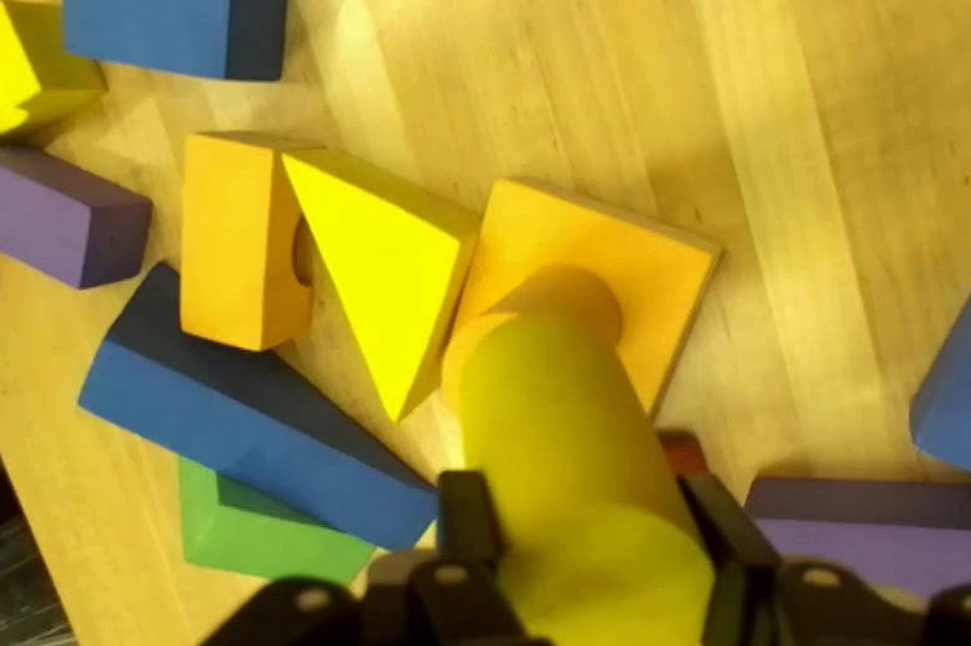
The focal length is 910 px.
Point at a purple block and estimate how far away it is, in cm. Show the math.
Pixel: (41, 209)
Opposite edges: (23, 263), (68, 163)
Apparent size = √((68 - 23)² + (263 - 163)²) = 110 px
Real size ≈ 4.8 cm
Depth = focal length · real size / apparent size = 910 · 4.8 / 110 = 39.7 cm
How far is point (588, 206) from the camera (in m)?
0.29
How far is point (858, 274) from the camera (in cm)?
28.5
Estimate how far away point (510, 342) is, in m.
0.20
